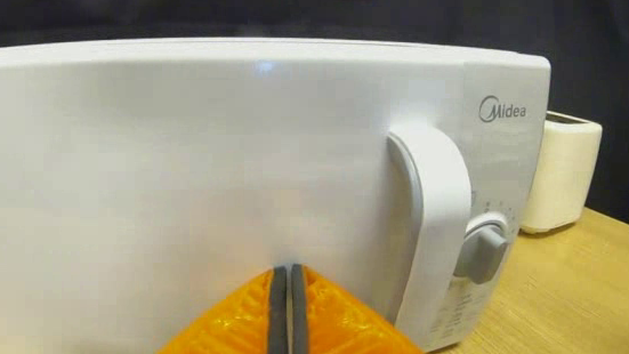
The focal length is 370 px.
### Where along the depth axis is the point at (304, 327), counting from the camera?
Options: 6 centimeters | 11 centimeters
11 centimeters

### Is distance camera to the point at (106, 161) smaller than 7 centimeters?
Options: No | Yes
No

### Quick one: depth of the point at (24, 85)?
Options: 5 centimeters | 10 centimeters | 3 centimeters
10 centimeters

### Any idea how far the point at (45, 165) is from the point at (309, 59)?
Options: 18 centimeters | 11 centimeters
11 centimeters

### how far apart the point at (106, 161) and the point at (24, 85)
Options: 4 centimeters | 2 centimeters | 15 centimeters | 8 centimeters
4 centimeters

### How far does the camera sit from the point at (478, 152)?
Options: 16 centimeters | 9 centimeters
16 centimeters

### Give the depth of the point at (309, 59) relative to the camera.
Options: 12 centimeters | 24 centimeters
12 centimeters

### If you measured straight from the point at (478, 152) to the point at (304, 327) with a ruler, what would you get?
Options: 6 centimeters | 11 centimeters
11 centimeters

